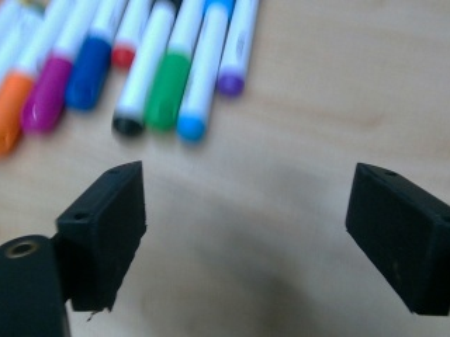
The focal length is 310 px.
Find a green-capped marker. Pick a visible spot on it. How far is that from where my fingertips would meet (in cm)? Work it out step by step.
Where the fingertips would meet: pixel (240, 186), depth ≈ 11.2 cm
Green-capped marker: pixel (165, 94), depth ≈ 15.3 cm
Ahead = object depth − fingertip depth = 15.3 − 11.2 = 4.1 cm
Right of the fingertips ≈ -3.4 cm
Down from the fingertips ≈ -4.3 cm
Distance = √(ahead² + right² + down²) = √(4.1² + (-3.4)² + (-4.3)²) = 6.8 cm
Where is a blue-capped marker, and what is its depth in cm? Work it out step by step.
Pixel: (194, 111)
Opposite edges: (192, 66), (216, 72)
Size in pixels = √((216 − 192)² + (72 − 66)²) = 25 px
Physical size ≈ 1.3 cm
Distance from the camera = focal length × physical size / size in pixels = 310 × 1.3 / 25 = 16.1 cm
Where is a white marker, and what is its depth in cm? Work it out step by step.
Pixel: (239, 35)
Opposite edges: (226, 44), (251, 49)
Size in pixels = √((251 − 226)² + (49 − 44)²) = 25 px
Physical size ≈ 1.4 cm
Distance from the camera = focal length × physical size / size in pixels = 310 × 1.4 / 25 = 17.4 cm
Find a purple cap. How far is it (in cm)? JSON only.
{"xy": [44, 107], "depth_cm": 15.2}
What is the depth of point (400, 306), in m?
0.122
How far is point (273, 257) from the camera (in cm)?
13.2
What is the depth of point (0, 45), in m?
0.175
